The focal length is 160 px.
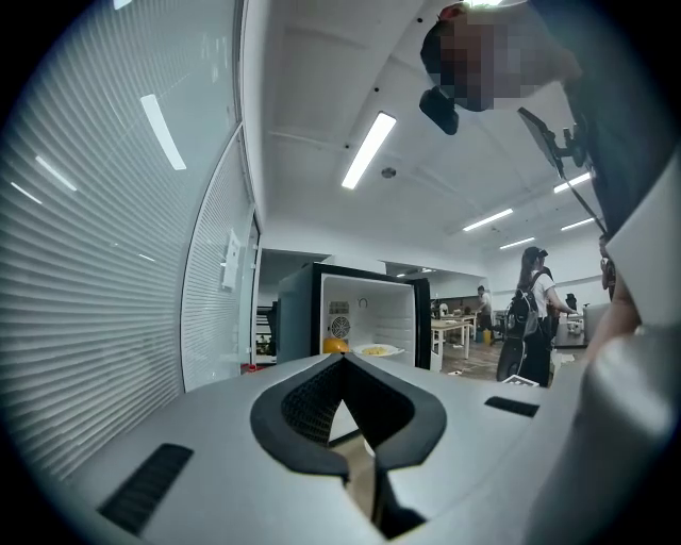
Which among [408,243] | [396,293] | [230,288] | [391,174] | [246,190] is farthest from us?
[408,243]

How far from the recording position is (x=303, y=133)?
6.142 ft

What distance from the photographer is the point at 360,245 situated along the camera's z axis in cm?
322.4

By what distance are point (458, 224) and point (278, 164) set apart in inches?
181.78

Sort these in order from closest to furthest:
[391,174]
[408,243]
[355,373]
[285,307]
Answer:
[355,373] < [285,307] < [391,174] < [408,243]

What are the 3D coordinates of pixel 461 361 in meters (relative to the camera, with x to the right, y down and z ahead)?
(2.323, 1.678, 2.464)

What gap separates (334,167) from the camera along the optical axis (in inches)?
97.30

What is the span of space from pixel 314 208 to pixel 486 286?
631.0 cm

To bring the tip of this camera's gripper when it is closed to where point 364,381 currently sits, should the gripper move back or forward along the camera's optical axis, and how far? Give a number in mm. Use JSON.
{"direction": "back", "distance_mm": 27}

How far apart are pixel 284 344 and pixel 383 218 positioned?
3633 mm

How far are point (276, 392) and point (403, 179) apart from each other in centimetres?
348.2

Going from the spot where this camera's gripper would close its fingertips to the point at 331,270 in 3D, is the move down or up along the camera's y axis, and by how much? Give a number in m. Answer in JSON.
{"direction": "up", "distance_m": 0.063}

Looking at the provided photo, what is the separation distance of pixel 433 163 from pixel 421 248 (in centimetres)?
202.9

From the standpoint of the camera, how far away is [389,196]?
10.336 feet

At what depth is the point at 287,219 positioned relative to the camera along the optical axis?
2.81m

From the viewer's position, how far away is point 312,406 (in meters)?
0.07

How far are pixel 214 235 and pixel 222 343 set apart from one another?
856 mm

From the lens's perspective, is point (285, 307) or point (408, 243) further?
point (408, 243)

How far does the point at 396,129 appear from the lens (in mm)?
1807

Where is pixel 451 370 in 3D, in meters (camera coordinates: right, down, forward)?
(1.861, 1.622, 2.157)

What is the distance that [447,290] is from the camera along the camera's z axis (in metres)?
4.33

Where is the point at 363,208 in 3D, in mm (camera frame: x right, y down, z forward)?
(496, -1497, 3423)

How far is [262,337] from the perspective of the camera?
2.78m

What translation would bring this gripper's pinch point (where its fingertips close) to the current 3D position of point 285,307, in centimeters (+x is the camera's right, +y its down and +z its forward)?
(-18.8, 5.2, 39.1)

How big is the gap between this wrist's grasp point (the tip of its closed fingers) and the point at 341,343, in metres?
0.39

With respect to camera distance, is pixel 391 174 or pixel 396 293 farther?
pixel 391 174
